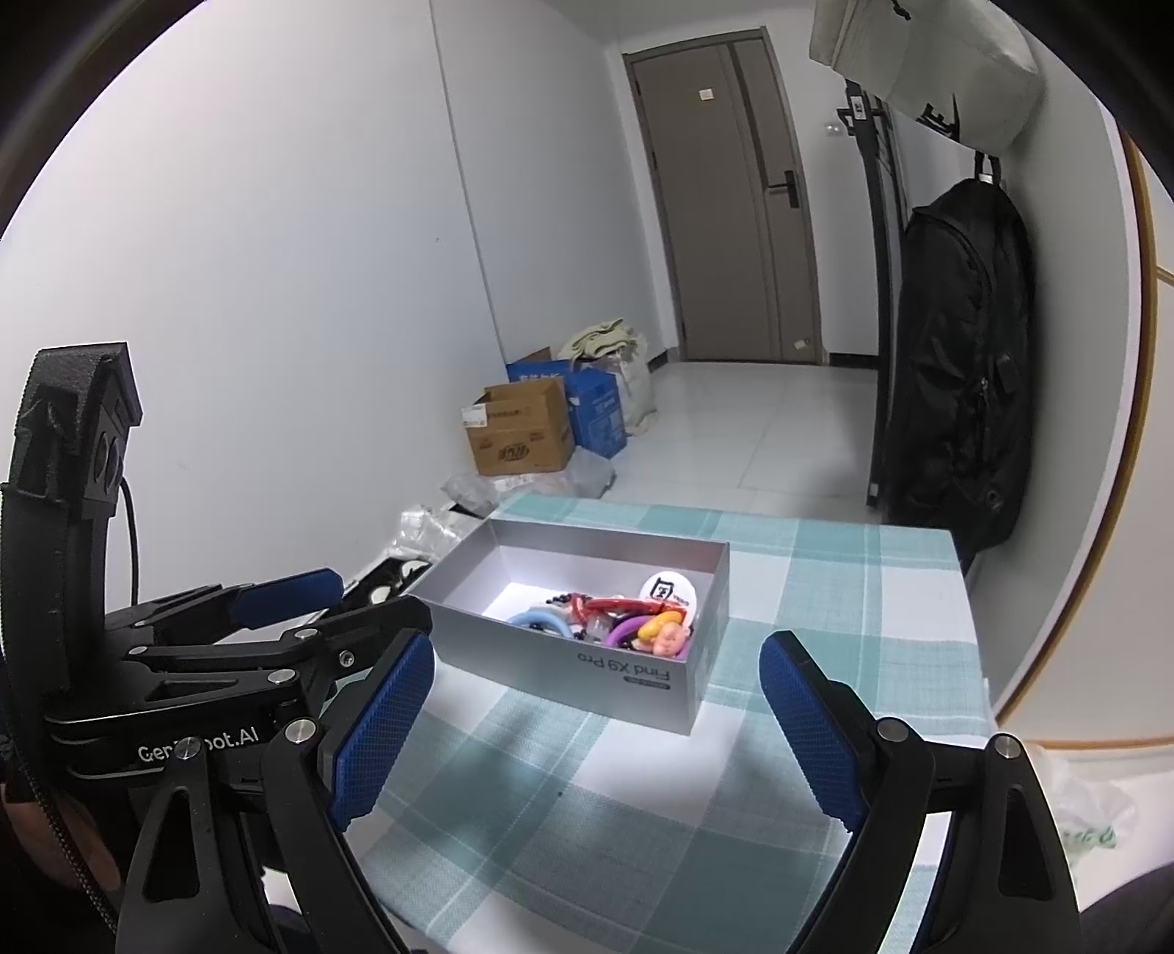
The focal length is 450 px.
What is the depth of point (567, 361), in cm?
131.2
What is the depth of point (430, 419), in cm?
118.6
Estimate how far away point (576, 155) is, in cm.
154.5
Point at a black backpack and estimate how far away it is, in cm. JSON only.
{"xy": [960, 422], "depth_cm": 34.6}
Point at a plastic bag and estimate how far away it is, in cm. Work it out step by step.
Position in the image: (588, 475)
Endpoints: (448, 495), (613, 468)
Span in pixels = sqrt((613 - 448)^2 + (495 - 468)^2) = 167 px
Real span: about 48.7 cm
Distance = focal length * real span / span in pixels = 450 * 48.7 / 167 = 131.2 cm
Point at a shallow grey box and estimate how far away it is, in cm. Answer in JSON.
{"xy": [491, 571], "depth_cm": 34.1}
